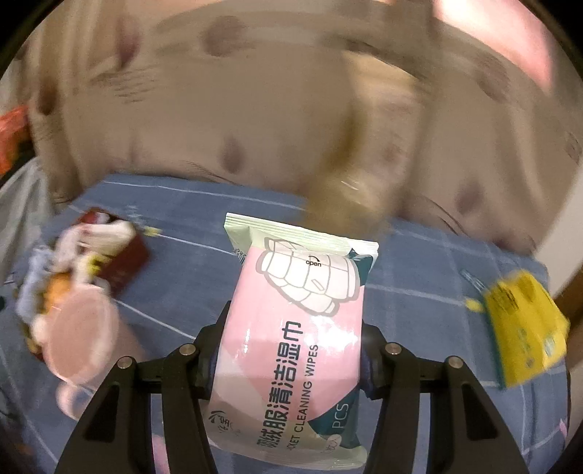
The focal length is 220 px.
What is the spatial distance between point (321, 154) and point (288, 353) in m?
0.33

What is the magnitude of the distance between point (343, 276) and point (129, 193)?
492mm

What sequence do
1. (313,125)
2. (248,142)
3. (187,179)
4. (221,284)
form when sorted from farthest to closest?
1. (187,179)
2. (248,142)
3. (313,125)
4. (221,284)

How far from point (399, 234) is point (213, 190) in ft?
1.11

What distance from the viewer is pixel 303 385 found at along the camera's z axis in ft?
0.23

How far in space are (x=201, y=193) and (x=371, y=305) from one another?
0.34 m

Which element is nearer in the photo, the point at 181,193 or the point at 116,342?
the point at 116,342

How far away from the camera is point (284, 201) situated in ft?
1.24

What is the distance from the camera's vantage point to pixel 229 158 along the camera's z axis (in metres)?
0.39

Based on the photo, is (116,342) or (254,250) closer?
(254,250)

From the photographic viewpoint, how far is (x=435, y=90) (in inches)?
8.09

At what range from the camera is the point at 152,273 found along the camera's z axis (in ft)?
0.83

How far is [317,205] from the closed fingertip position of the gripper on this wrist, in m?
0.12

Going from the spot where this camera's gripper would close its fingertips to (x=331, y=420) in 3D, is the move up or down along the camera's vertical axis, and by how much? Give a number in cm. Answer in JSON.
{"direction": "down", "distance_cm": 2.6}

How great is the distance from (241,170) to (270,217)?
12.8 cm

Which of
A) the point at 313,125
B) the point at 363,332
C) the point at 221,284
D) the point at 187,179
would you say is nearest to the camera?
the point at 363,332

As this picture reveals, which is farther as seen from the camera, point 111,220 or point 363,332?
point 111,220

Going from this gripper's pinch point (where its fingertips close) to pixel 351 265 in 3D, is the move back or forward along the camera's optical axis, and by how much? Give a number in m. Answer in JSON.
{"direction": "back", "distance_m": 0.025}

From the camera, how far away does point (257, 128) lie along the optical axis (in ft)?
1.10

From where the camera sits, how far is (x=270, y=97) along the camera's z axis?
29.1 cm

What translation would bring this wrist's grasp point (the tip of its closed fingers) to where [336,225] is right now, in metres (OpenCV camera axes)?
(0.042, -0.058, 0.078)

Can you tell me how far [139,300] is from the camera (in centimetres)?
22.1

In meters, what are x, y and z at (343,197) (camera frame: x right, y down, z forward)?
(0.046, -0.044, 0.187)

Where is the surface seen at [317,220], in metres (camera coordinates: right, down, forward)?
(0.027, -0.027, 0.221)

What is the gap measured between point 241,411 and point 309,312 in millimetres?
46

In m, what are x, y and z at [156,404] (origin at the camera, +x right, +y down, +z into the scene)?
(-0.124, 0.145, 0.142)

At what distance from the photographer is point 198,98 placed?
30.4 cm
